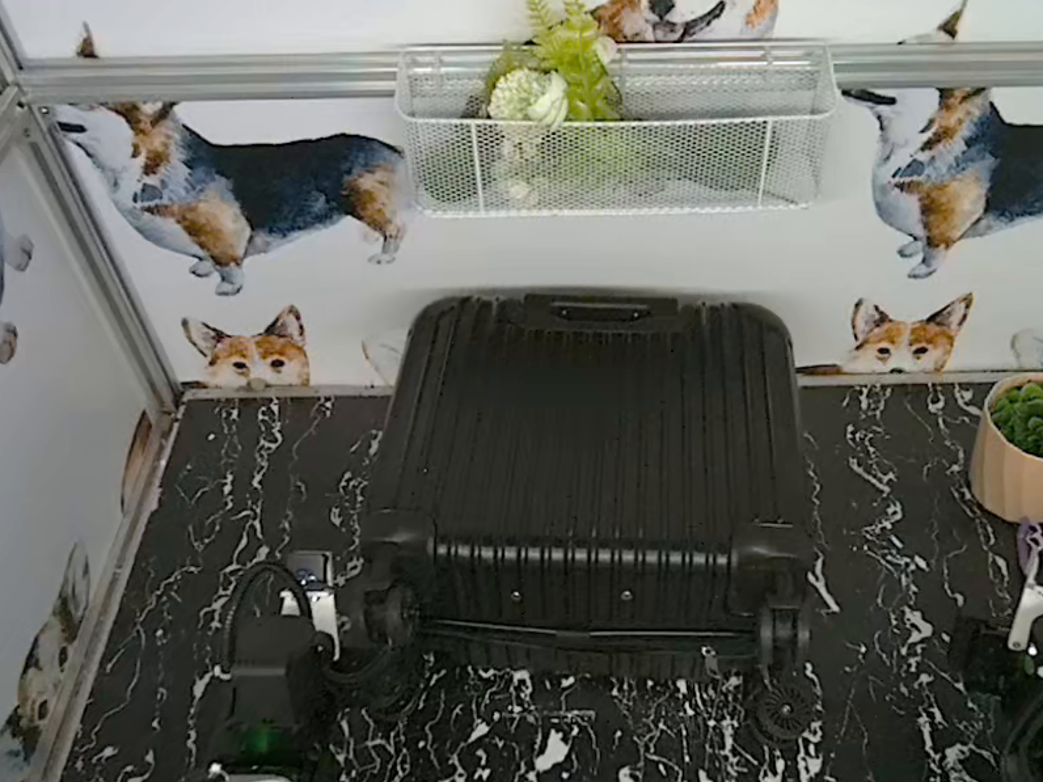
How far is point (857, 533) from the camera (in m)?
1.100
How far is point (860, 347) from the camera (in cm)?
125.2
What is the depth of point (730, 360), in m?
0.960
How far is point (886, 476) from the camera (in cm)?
114.6
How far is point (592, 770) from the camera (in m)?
0.920
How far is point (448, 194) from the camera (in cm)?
91.9
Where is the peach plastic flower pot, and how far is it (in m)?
(1018, 486), 1.039 m
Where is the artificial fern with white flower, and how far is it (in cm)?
(531, 100), 84.4 cm
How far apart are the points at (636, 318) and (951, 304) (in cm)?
44.6
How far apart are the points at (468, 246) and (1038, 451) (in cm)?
67.0
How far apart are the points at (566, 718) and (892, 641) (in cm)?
34.6
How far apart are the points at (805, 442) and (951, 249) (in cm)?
28.1
